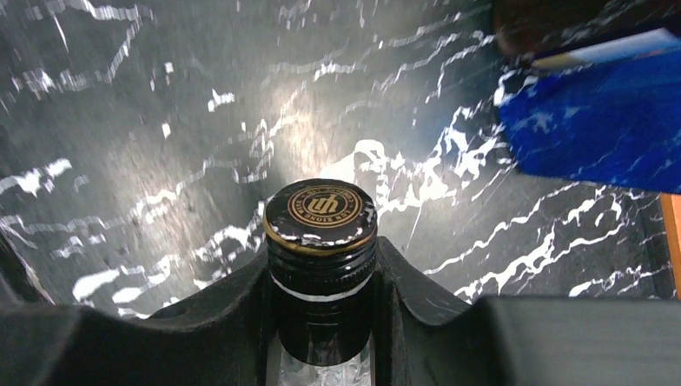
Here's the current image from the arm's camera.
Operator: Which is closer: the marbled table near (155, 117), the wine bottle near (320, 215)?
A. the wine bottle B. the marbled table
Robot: A
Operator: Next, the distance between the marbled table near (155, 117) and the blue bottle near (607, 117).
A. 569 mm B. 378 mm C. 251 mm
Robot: C
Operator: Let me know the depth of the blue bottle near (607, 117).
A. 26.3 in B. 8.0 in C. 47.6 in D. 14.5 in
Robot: B
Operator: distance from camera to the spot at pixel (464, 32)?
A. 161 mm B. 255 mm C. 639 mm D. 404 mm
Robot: B
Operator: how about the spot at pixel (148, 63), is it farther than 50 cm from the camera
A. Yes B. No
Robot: B
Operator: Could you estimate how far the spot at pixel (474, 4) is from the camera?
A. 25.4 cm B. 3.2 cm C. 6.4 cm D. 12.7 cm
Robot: A
